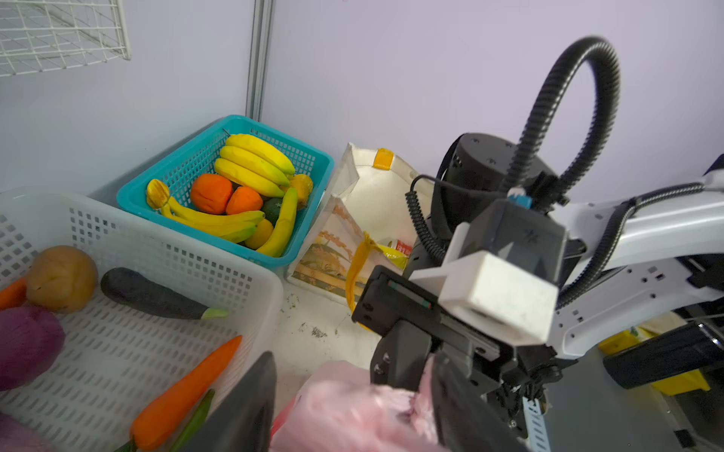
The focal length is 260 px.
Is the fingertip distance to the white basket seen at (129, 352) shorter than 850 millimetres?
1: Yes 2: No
1
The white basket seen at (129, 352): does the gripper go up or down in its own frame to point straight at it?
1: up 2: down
2
